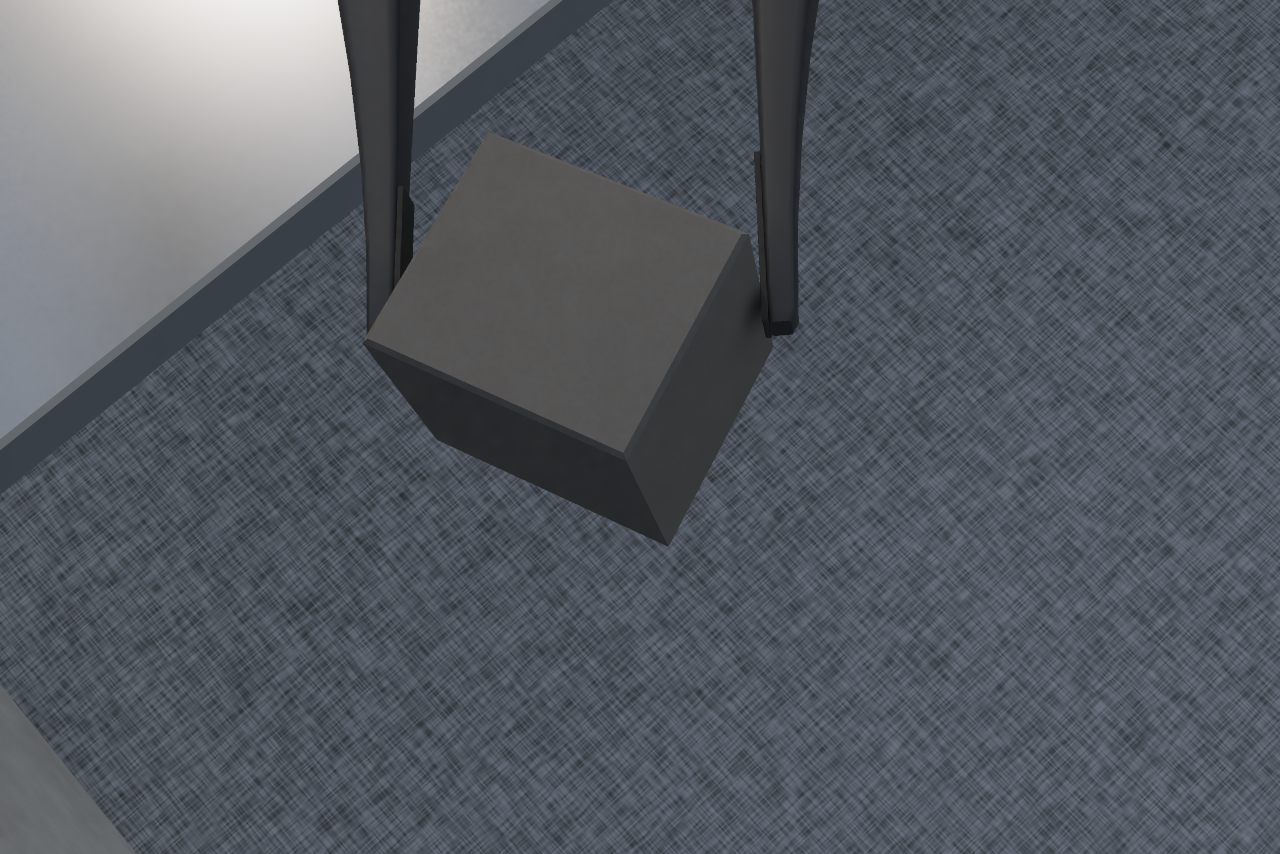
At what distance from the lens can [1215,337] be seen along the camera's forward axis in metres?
1.254

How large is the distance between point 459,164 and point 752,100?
23.0 centimetres

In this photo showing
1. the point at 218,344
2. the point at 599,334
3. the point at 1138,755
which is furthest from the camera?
the point at 218,344

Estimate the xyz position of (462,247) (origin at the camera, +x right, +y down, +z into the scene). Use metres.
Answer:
(-0.024, -0.024, 0.232)

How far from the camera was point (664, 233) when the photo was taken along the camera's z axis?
0.228 m

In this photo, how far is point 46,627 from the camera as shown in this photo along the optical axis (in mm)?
1194

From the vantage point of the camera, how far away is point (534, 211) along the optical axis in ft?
0.763

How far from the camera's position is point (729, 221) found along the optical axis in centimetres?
128.2

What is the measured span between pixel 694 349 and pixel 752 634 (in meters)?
0.981

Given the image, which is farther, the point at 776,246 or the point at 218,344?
the point at 218,344

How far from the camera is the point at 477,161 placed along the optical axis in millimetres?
237

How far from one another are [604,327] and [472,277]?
20 millimetres

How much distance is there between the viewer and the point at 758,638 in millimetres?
1191

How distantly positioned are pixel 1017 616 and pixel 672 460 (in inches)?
39.39

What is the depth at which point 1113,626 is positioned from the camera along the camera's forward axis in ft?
3.911

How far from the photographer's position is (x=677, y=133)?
1.303 m

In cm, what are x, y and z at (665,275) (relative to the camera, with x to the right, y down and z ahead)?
(0.3, -2.0, 22.6)

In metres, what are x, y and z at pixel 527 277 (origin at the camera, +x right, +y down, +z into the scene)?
(-0.015, -0.020, 0.229)

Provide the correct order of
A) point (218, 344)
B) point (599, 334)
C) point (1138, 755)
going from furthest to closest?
point (218, 344)
point (1138, 755)
point (599, 334)

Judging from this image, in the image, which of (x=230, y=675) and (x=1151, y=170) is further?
(x=1151, y=170)

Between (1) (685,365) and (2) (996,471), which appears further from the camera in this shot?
(2) (996,471)

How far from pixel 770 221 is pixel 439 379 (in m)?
0.054

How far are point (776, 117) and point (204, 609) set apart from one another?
1.018 metres
